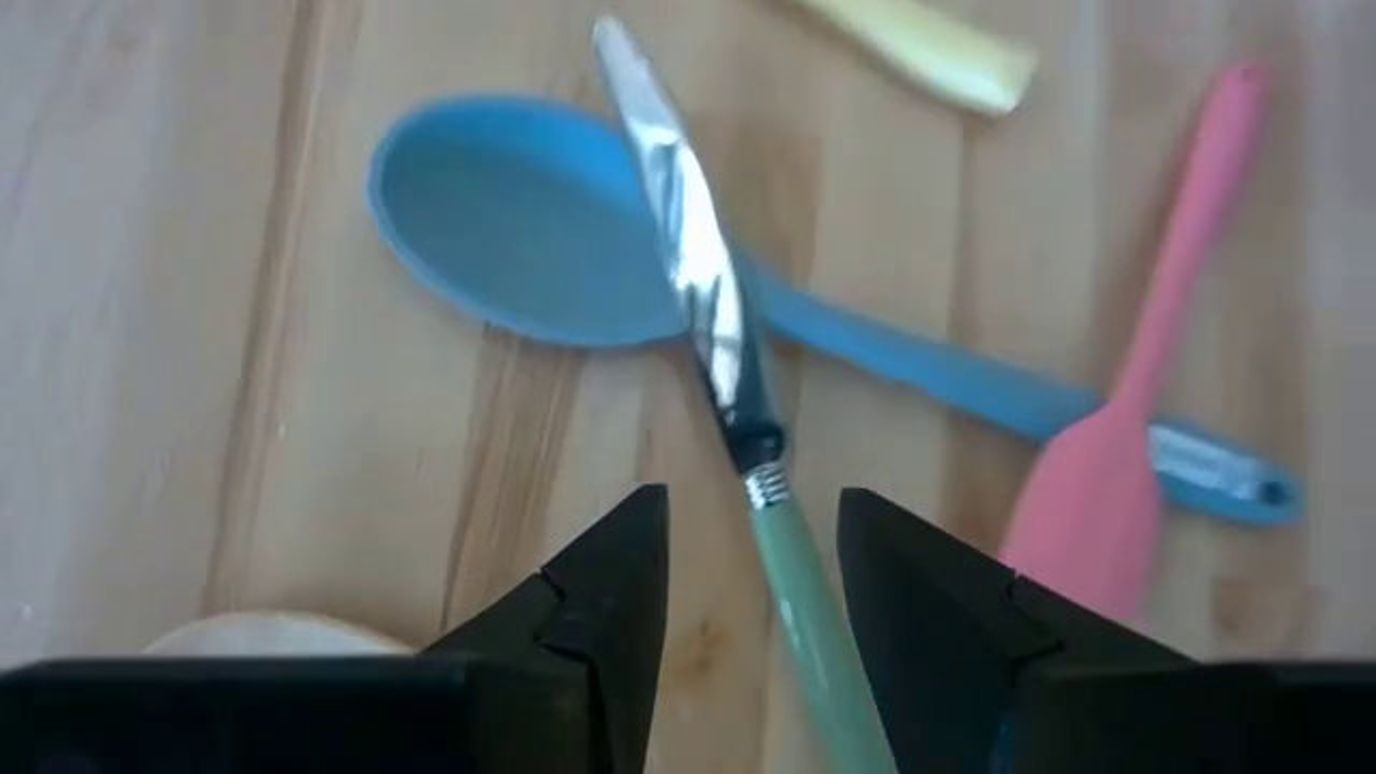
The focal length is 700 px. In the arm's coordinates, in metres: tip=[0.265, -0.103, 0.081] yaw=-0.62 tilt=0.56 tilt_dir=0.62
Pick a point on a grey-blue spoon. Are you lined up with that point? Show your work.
Grey-blue spoon: pixel (527, 216)
Where the gripper would land: (675, 515)
Gap right in the picture ≈ -0.040 m
Gap up in the picture ≈ 0.073 m
Picture right, in the arm's axes = (cos(yaw), sin(yaw)) = (cos(-0.62), sin(-0.62)) = (0.814, -0.581)
Picture up, in the arm's axes = (-sin(yaw), cos(yaw)) = (0.581, 0.814)
Move = gap right × picture right + gap up × picture up = -0.040 × (0.814, -0.581) + 0.073 × (0.581, 0.814) = (0.010, 0.083) m
Target = tip + move = (0.265, -0.103) + (0.010, 0.083) = (0.275, -0.020) m
Distance to move = √(0.010² + 0.083²) = 0.084 m
Lined up (within 0.02 m)? 0.084 ≥ 0.02, so no
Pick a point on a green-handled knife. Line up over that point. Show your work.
Green-handled knife: pixel (757, 465)
Where the gripper would land: (675, 515)
Gap right in the picture ≈ 0.018 m
Gap up in the picture ≈ 0.013 m
Picture right, in the arm's axes = (cos(yaw), sin(yaw)) = (cos(-0.62), sin(-0.62)) = (0.814, -0.581)
Picture up, in the arm's axes = (-sin(yaw), cos(yaw)) = (0.581, 0.814)
Move = gap right × picture right + gap up × picture up = 0.018 × (0.814, -0.581) + 0.013 × (0.581, 0.814) = (0.022, 0.000) m
Target = tip + move = (0.265, -0.103) + (0.022, 0.000) = (0.287, -0.103) m
Distance to move = √(0.022² + 0.000²) = 0.022 m
Lined up before moving (within 0.02 m)? 0.022 ≥ 0.02, so no
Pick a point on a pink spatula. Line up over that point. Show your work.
Pink spatula: pixel (1119, 439)
Where the gripper would land: (675, 515)
Gap right in the picture ≈ 0.114 m
Gap up in the picture ≈ 0.019 m
Picture right, in the arm's axes = (cos(yaw), sin(yaw)) = (cos(-0.62), sin(-0.62)) = (0.814, -0.581)
Picture up, in the arm's axes = (-sin(yaw), cos(yaw)) = (0.581, 0.814)
Move = gap right × picture right + gap up × picture up = 0.114 × (0.814, -0.581) + 0.019 × (0.581, 0.814) = (0.104, -0.051) m
Target = tip + move = (0.265, -0.103) + (0.104, -0.051) = (0.369, -0.154) m
Distance to move = √(0.104² + (-0.051)²) = 0.116 m
Lined up before moving (within 0.02 m)? 0.116 ≥ 0.02, so no
